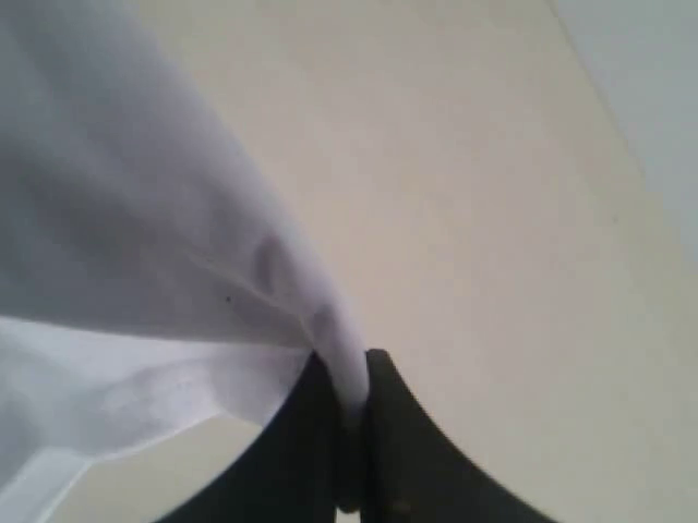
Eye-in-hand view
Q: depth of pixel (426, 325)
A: 247 mm, roughly.
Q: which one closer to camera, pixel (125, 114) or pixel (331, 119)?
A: Pixel (125, 114), it seems.
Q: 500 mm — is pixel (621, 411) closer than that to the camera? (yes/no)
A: Yes
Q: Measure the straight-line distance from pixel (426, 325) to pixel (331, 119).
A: Straight line: 103 mm.
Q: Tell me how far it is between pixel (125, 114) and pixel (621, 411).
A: ~288 mm
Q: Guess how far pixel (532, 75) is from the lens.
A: I'd say 300 mm.
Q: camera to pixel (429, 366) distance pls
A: 244 mm or so.
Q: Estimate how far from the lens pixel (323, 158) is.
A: 234 mm, roughly.
